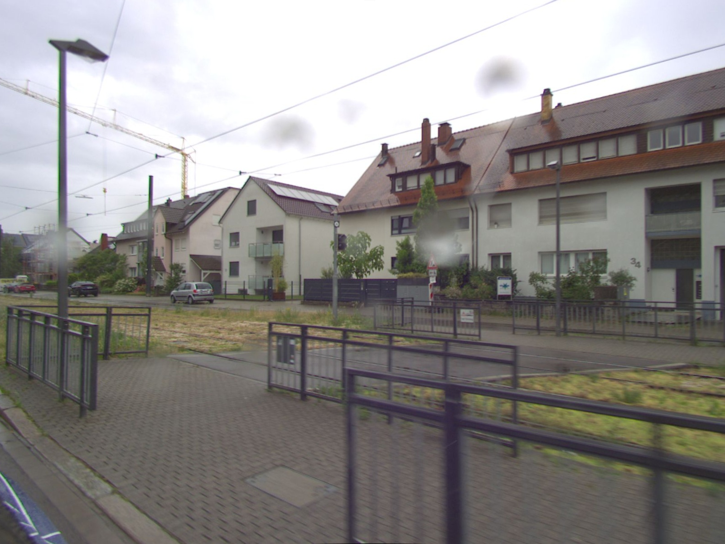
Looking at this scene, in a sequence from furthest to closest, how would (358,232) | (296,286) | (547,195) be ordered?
1. (296,286)
2. (358,232)
3. (547,195)

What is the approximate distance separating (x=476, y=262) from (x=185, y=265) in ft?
115

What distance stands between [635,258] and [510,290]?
5.80 meters

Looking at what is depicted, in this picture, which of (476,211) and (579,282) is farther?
(476,211)

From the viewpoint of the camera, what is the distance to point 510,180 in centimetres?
2505

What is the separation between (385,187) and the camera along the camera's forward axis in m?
32.7

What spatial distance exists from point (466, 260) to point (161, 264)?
3900 centimetres

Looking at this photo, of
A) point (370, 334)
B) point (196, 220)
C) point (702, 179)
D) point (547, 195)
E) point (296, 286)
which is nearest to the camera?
point (370, 334)

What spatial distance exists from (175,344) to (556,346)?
907 centimetres

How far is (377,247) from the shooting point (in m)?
31.8

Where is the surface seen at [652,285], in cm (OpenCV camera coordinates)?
(1405, 63, 2161)

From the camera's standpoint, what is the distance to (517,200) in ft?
81.4

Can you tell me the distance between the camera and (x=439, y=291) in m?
23.0

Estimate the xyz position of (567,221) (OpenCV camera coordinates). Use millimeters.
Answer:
(10599, -2534, 23166)

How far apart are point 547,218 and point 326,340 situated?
1715cm

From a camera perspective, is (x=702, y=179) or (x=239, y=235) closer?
(x=702, y=179)

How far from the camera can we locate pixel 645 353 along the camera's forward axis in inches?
358

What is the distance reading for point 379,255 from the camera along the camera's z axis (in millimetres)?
27195

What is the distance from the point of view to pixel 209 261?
5032 centimetres

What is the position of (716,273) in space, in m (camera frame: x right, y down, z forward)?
(15.05, 0.05, 18.89)

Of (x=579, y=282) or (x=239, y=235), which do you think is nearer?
(x=579, y=282)

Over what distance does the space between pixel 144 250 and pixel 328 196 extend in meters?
20.2

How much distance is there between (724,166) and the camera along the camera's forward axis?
1872 centimetres
